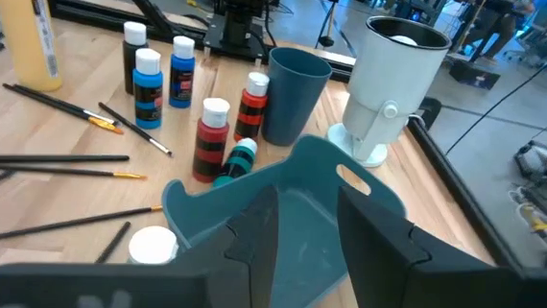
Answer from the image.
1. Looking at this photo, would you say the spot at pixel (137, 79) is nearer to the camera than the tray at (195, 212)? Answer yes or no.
no
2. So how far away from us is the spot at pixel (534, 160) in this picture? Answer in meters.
Roughly 2.402 m from the viewpoint.
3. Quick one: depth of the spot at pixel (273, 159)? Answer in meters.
The spot at pixel (273, 159) sits about 0.436 m away.
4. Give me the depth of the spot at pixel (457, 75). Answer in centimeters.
Roughly 382.4 cm.
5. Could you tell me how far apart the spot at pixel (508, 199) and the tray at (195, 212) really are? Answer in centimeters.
approx 248.1 cm
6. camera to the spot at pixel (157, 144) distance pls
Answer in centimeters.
The depth is 39.7 cm.
